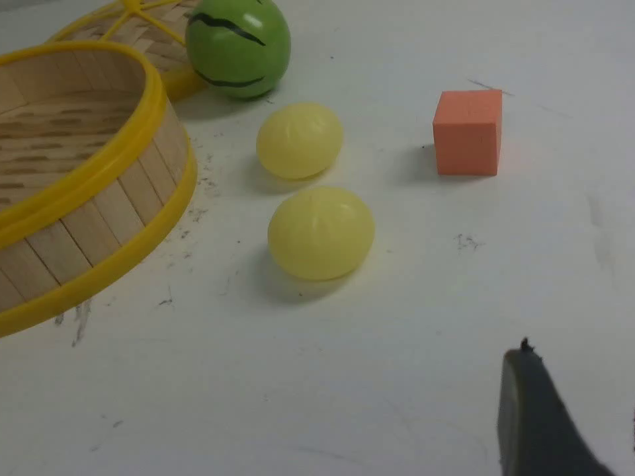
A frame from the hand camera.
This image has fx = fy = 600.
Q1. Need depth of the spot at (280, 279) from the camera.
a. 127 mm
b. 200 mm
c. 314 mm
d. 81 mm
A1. c.

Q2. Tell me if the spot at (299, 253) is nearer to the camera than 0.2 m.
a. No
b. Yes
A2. a.

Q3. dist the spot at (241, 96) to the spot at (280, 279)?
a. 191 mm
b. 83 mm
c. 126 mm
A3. a.

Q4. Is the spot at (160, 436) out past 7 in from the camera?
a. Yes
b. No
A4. a.

